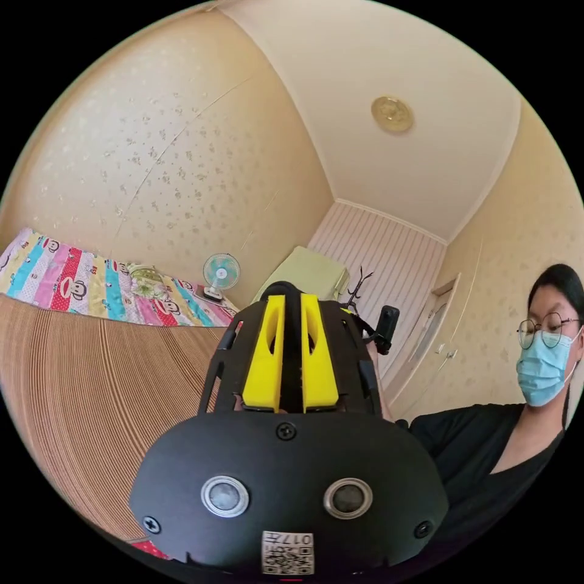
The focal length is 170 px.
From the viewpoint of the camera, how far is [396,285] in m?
2.72

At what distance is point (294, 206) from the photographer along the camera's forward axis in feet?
7.84

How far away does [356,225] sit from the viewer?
3.04m

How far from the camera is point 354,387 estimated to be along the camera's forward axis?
0.07 meters

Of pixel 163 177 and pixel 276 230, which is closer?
pixel 163 177

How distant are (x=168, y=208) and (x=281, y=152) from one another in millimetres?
1493

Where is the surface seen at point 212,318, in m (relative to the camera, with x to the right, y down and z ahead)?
(-0.643, 0.152, 1.255)

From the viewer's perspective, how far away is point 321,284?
250.7 centimetres

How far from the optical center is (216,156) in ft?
3.86

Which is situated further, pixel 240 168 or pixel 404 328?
pixel 404 328

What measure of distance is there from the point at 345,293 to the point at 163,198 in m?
2.73

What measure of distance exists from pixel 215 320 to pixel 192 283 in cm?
67.4

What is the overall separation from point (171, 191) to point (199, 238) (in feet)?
1.80

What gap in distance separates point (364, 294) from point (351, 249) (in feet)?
2.79

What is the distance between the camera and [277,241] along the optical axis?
2.49 meters

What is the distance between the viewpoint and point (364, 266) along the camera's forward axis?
2.92 meters

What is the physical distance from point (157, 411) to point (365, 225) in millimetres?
3642

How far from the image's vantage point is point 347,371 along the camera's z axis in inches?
2.83

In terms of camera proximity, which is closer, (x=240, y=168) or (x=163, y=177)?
(x=163, y=177)

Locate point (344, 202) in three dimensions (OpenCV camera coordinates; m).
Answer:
(1.017, -1.974, 3.168)

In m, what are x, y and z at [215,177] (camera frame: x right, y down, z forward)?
(-0.746, -1.141, 1.300)

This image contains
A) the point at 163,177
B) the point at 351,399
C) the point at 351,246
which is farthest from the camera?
the point at 351,246

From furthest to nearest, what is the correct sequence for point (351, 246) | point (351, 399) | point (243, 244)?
point (351, 246), point (243, 244), point (351, 399)
